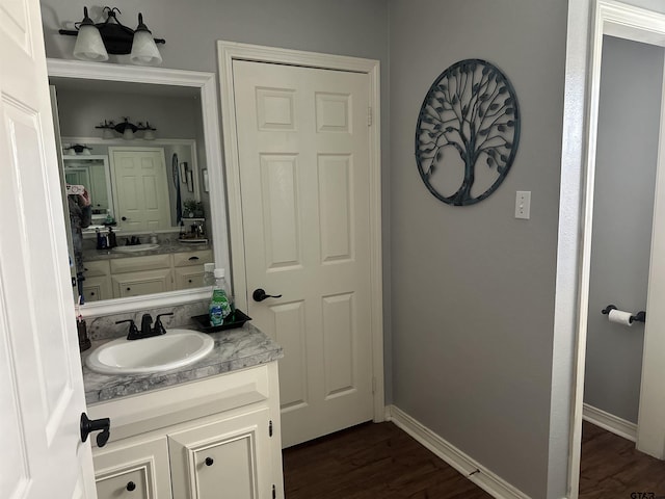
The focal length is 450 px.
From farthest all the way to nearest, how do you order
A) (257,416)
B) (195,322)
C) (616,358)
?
1. (616,358)
2. (195,322)
3. (257,416)

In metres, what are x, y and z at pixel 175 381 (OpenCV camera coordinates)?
(-0.53, 0.44, 1.50)

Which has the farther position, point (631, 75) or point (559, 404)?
point (631, 75)

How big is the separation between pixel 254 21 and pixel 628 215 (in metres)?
2.13

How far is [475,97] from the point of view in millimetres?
1943

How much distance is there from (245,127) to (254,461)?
1.45 metres

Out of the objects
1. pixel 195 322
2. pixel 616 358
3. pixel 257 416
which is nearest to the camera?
pixel 257 416

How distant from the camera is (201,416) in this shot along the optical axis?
5.06 ft

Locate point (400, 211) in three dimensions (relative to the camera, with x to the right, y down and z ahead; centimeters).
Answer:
(38, -21, 250)

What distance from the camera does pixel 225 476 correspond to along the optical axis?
1586 mm

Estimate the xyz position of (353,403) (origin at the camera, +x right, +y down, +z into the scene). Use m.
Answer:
(0.12, 0.90, 2.62)

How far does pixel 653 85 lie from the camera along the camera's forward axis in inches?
86.4

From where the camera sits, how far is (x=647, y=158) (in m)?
2.24

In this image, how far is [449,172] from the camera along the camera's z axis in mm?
2113

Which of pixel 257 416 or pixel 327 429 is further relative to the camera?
pixel 327 429

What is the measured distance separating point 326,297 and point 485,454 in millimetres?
1088

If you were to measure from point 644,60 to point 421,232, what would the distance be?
137cm

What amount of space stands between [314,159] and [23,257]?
173cm

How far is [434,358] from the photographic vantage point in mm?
2344

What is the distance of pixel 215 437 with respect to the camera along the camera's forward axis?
1553 millimetres

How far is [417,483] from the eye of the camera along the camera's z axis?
2.12 metres

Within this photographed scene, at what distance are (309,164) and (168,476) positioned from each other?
1.51 metres
